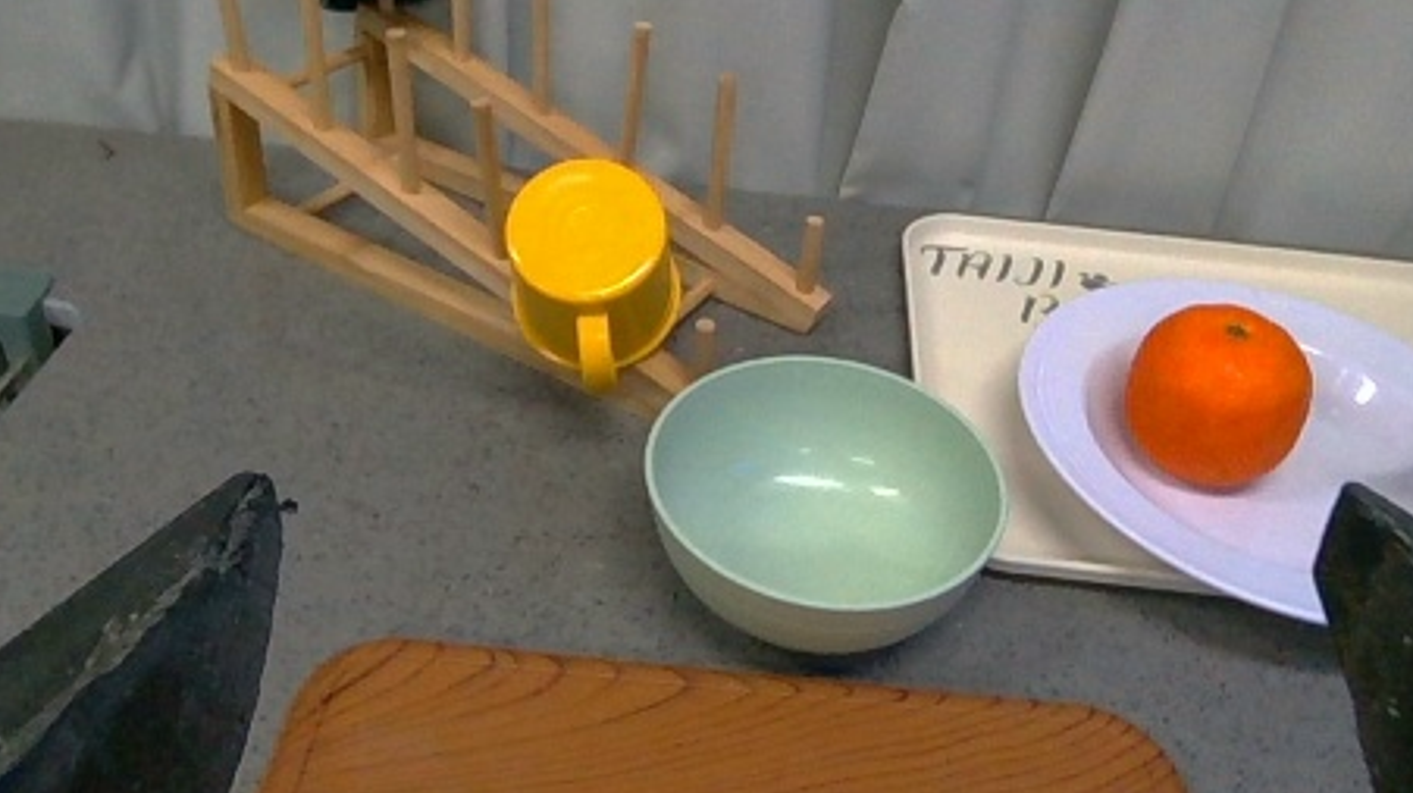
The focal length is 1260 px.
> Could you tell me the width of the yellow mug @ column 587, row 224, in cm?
6.8
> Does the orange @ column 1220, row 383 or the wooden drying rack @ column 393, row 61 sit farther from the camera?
wooden drying rack
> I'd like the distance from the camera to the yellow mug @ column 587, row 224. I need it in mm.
516
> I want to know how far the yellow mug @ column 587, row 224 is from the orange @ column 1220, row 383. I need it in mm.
270
